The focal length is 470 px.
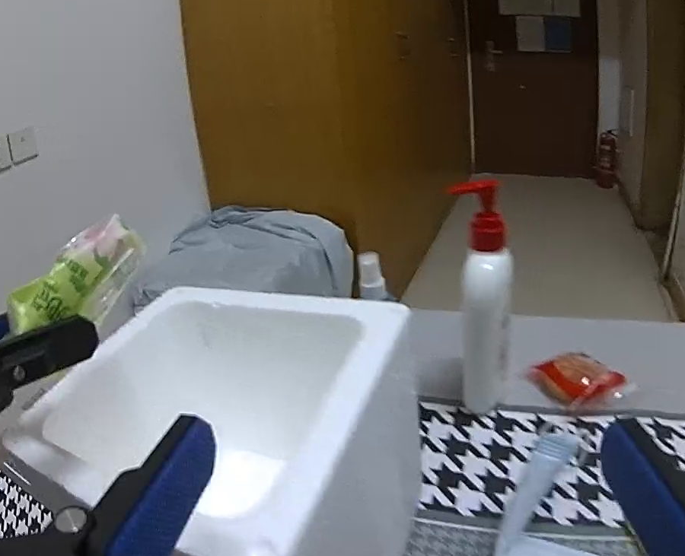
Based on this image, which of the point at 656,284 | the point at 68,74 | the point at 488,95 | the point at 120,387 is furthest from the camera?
the point at 488,95

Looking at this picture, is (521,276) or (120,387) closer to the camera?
(120,387)

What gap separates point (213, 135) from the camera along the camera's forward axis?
158.6 centimetres

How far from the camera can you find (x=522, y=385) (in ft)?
1.339

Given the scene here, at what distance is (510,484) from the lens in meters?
0.312

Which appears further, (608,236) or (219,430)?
(608,236)

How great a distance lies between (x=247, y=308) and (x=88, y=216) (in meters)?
1.164

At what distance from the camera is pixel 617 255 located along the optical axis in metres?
2.181

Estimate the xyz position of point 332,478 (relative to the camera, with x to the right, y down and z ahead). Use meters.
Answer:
(-0.005, 0.073, 0.161)

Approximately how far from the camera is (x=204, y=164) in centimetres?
166.4

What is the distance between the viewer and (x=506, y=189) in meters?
3.303

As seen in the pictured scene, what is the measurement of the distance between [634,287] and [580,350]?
1.819 meters

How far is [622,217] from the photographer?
261.9 centimetres

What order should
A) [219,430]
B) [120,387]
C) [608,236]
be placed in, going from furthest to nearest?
[608,236]
[219,430]
[120,387]

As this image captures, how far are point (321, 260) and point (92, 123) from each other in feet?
2.703

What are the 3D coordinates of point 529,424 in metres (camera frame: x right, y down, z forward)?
(0.157, 0.127, 0.362)

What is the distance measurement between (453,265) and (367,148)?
0.971 metres

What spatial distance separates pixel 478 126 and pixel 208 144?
2.642 meters

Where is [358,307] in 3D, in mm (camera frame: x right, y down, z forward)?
(9, 17, 263)

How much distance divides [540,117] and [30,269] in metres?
3.554

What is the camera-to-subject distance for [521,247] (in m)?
2.412

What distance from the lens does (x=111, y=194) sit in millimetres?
1279

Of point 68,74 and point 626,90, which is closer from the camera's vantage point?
point 68,74
